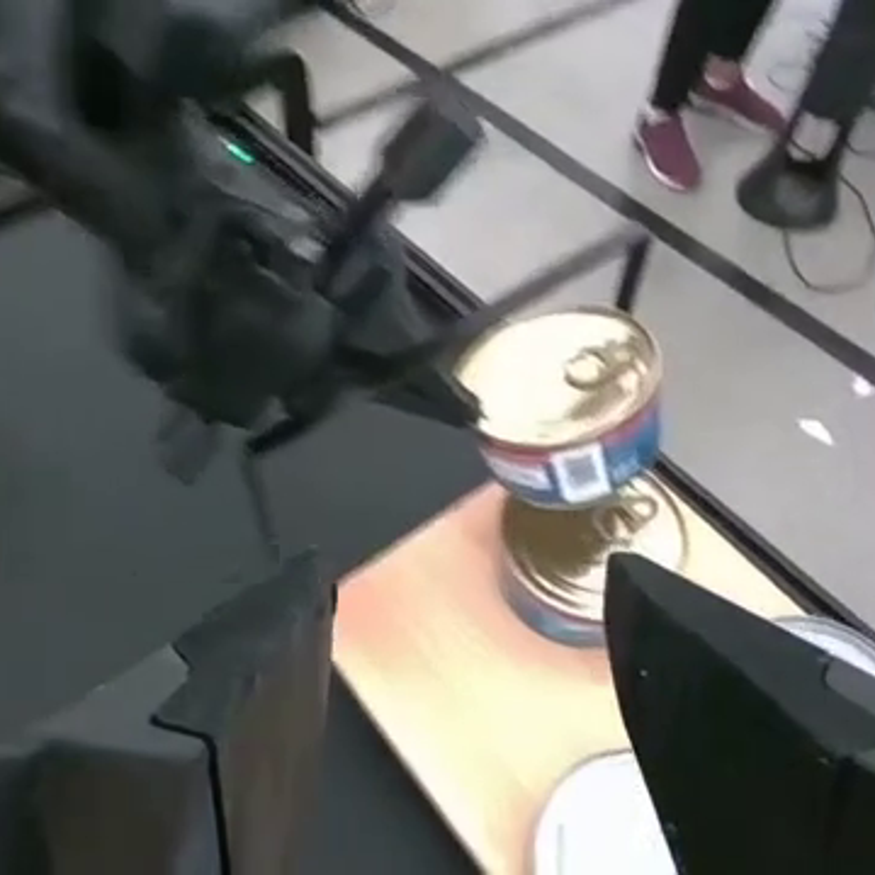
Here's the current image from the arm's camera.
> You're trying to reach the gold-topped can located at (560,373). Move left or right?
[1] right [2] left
1
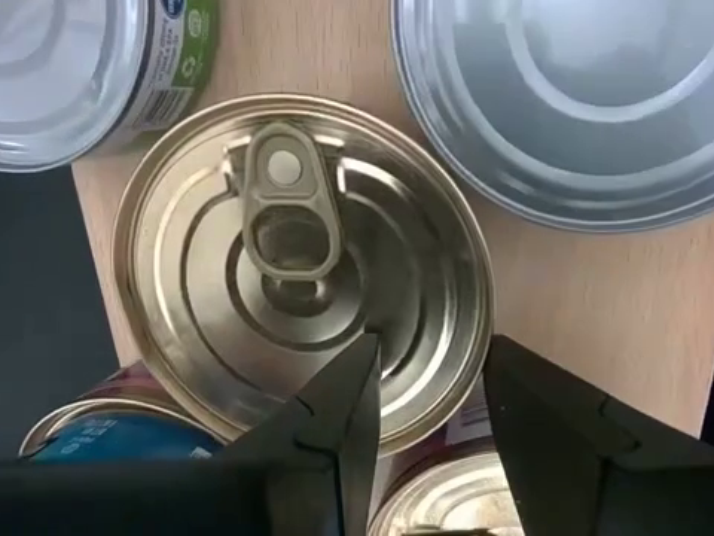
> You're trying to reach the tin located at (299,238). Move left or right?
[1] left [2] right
1
